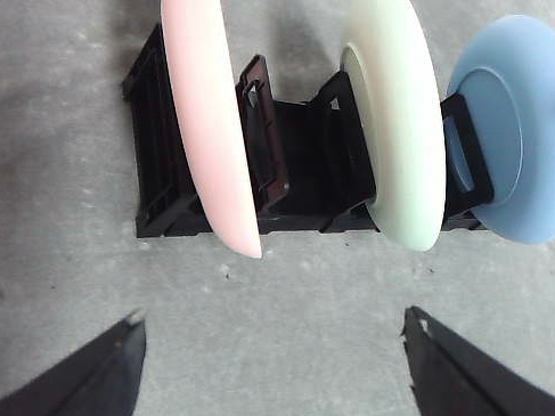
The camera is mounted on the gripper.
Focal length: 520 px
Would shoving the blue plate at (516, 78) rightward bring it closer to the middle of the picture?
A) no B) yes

A)

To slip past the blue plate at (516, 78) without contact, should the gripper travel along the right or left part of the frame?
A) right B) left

B)

